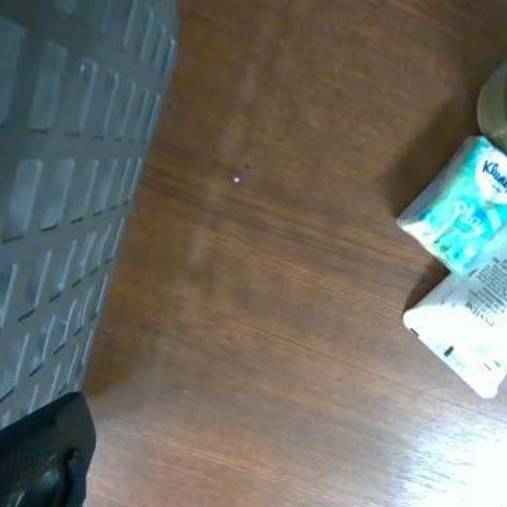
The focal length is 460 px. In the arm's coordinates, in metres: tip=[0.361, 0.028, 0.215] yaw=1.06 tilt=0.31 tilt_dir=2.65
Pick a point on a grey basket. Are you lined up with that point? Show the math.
Grey basket: pixel (17, 85)
Going straight down, the gripper lands at: (322, 255)
Gap right in the image: about -0.081 m
Gap up in the image: about 0.073 m
Image right, in the arm's axes = (cos(yaw), sin(yaw)) = (cos(1.06), sin(1.06)) = (0.489, 0.872)
Image up, in the arm's axes = (-sin(yaw), cos(yaw)) = (-0.872, 0.489)
Move = gap right * image right + gap up * image up = -0.081 * (0.489, 0.872) + 0.073 * (-0.872, 0.489) = (-0.103, -0.035) m
Target = tip + move = (0.361, 0.028) + (-0.103, -0.035) = (0.258, -0.007) m
Distance to move = sqrt((-0.103)^2 + (-0.035)^2) = 0.109 m
Lined up (within 0.02 m)? 0.109 >= 0.02, so no
